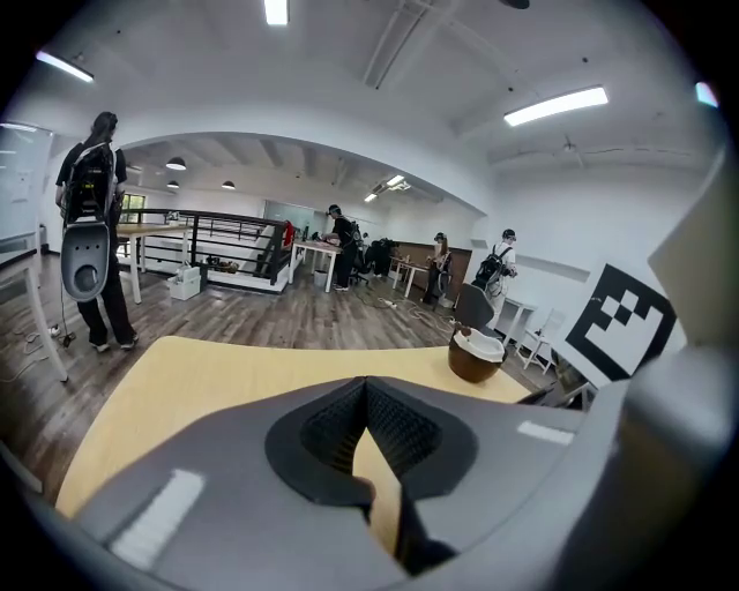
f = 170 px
How far away does the wood floor at (x=289, y=319) sit from the point where this was shot?
Roughly 1.78 meters.
